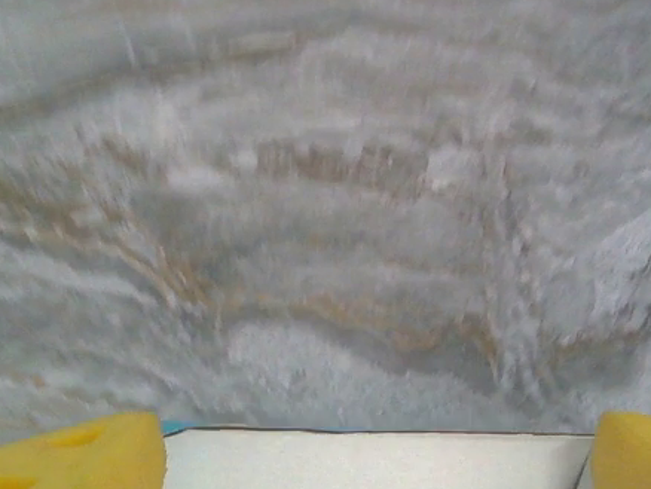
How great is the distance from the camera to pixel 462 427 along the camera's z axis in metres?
0.340

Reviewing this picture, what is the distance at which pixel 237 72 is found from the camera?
38.3 centimetres

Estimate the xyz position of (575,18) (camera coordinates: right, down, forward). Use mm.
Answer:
(234, -211, 520)

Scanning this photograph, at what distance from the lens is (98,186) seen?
32.8 cm

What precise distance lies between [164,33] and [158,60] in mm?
22

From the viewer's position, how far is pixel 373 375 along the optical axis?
0.336 meters

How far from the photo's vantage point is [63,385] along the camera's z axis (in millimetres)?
288

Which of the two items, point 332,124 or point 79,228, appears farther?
point 332,124

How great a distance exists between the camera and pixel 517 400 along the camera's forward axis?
0.358m

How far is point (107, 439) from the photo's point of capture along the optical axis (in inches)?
3.24

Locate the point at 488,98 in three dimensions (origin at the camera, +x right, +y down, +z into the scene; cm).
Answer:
(12.8, -11.4, 44.5)

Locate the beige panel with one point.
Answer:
(363, 470)

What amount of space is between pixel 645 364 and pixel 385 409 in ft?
0.671

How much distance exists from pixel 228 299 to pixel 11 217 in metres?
0.117

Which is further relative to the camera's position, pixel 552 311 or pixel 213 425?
pixel 552 311

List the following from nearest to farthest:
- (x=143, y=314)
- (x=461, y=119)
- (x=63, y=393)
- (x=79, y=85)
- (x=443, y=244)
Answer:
(x=63, y=393) → (x=143, y=314) → (x=79, y=85) → (x=443, y=244) → (x=461, y=119)

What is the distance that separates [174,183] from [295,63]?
12.6 centimetres

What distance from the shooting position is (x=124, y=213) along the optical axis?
327 millimetres
